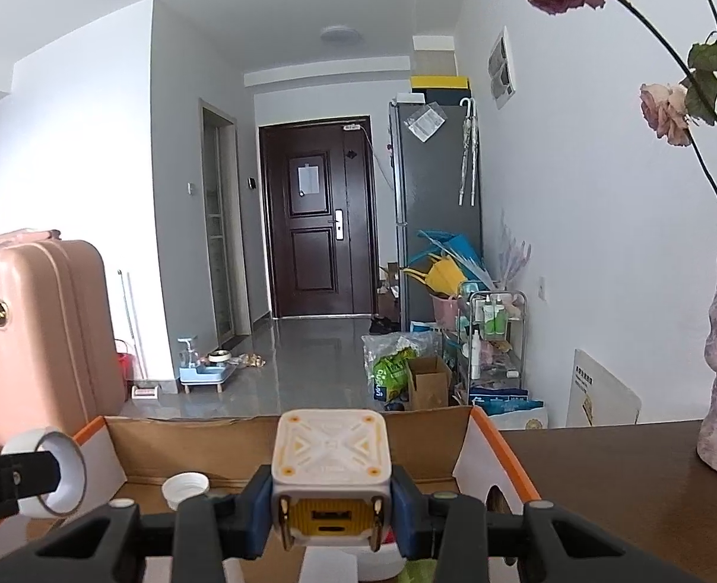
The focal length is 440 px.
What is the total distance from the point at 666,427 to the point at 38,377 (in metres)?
0.670

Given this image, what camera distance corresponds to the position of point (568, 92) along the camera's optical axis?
121.3 centimetres

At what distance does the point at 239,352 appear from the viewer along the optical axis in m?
3.442

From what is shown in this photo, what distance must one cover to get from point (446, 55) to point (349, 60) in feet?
3.895

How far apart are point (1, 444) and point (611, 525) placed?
1.932 feet

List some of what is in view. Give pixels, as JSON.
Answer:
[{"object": "white cap", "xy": [184, 485]}]

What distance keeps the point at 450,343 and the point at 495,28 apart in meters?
1.706

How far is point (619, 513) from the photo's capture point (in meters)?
0.274

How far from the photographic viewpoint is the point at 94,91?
7.725 ft

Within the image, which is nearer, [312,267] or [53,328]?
[53,328]

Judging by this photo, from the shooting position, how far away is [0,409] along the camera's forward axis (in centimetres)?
33.2

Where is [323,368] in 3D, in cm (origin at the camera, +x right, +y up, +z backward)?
(-24.7, -54.6, -311.5)

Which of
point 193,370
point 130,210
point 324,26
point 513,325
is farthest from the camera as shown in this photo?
point 324,26

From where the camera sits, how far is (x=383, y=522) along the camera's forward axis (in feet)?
0.377

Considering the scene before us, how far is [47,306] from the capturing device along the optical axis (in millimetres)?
338

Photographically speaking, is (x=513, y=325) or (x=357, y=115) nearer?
(x=513, y=325)

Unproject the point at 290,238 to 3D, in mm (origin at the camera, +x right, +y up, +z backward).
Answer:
(-711, 573, -4651)

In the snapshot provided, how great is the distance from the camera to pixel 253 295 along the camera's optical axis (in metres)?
4.324
